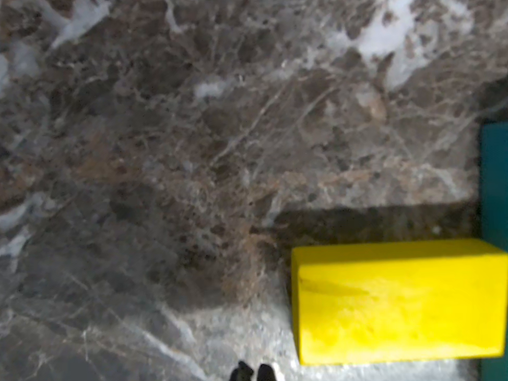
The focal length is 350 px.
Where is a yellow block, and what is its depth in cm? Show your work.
Pixel: (409, 301)
Edge pixels: (293, 306), (507, 296)
Span in pixels = sqrt((507 - 293)^2 + (306 - 296)^2) = 214 px
Real span ≈ 6.1 cm
Depth = focal length * real span / span in pixels = 350 * 6.1 / 214 = 10.0 cm
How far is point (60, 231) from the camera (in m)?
0.111
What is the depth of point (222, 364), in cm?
11.9
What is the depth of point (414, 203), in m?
0.111
